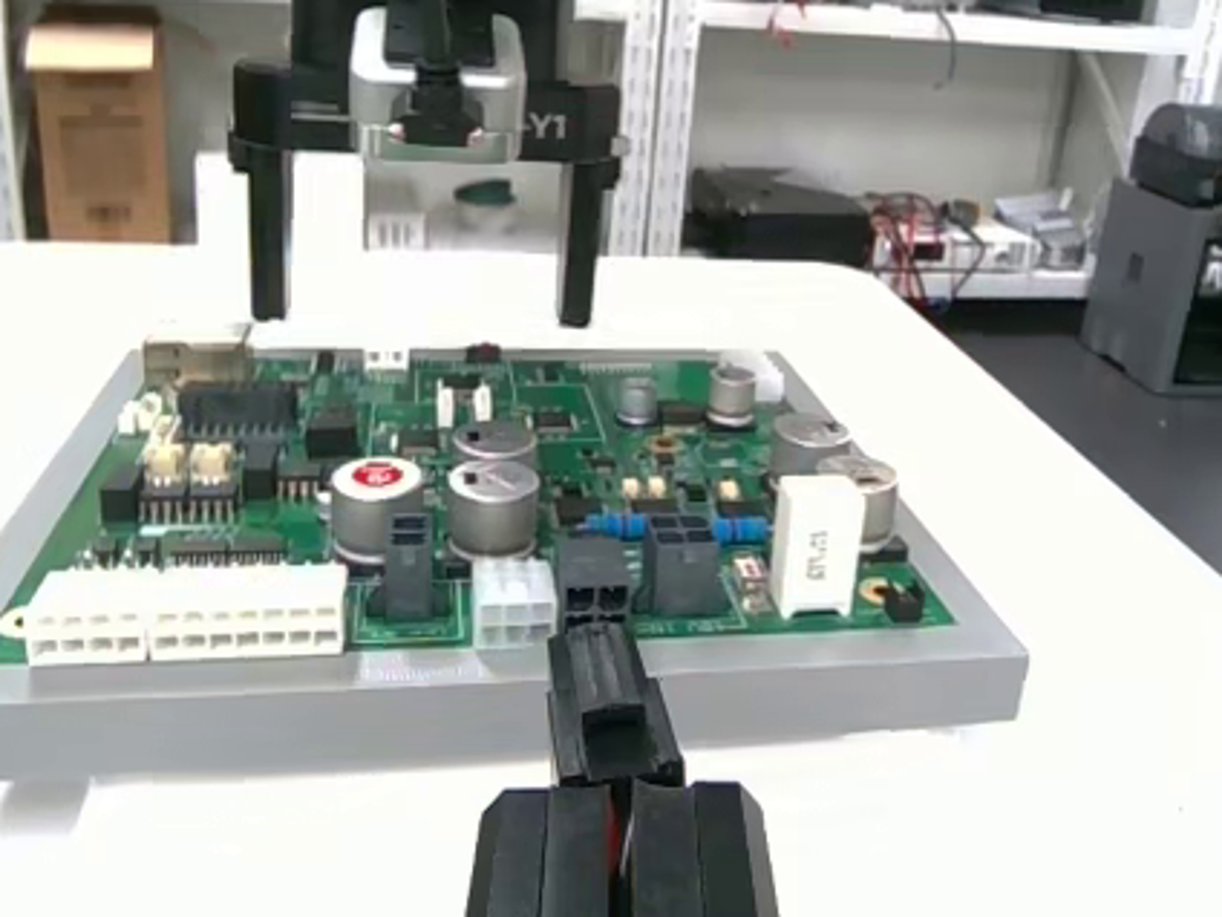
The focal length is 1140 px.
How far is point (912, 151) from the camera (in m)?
3.110
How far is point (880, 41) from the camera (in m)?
2.979
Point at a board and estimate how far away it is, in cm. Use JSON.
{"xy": [257, 497], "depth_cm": 25.5}
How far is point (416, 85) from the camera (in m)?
0.263
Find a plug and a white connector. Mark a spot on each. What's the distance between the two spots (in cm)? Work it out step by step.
Plug: pixel (612, 728), depth ≈ 12.2 cm
White connector: pixel (520, 601), depth ≈ 20.3 cm
Offset across the image ≈ 2.1 cm
Depth offset = 20.3 - 12.2 = 8.1 cm
Straight-line distance = √(offset across the image² + depth offset²) = √(2.1² + 8.1²) = 8.4 cm
